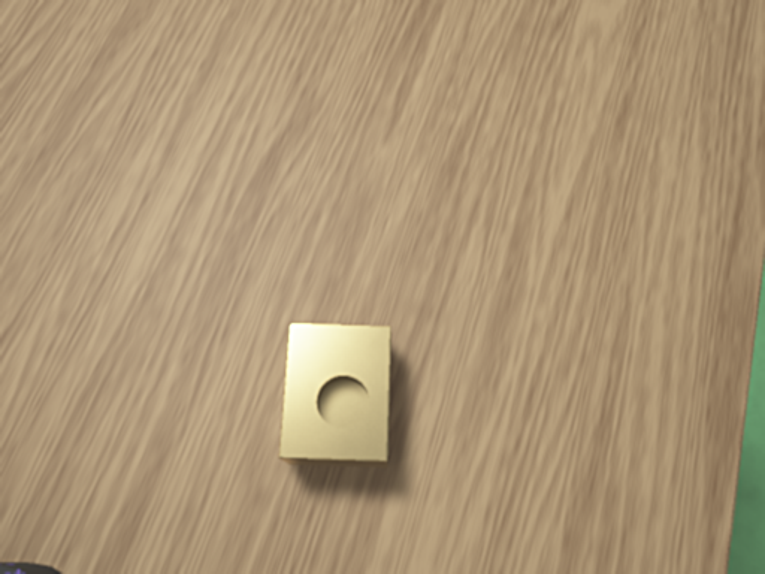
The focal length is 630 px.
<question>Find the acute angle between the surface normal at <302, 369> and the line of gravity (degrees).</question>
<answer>0 deg</answer>
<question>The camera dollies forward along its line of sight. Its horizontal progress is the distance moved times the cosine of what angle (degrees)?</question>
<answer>69 deg</answer>
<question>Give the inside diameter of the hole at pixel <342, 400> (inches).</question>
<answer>1 in</answer>
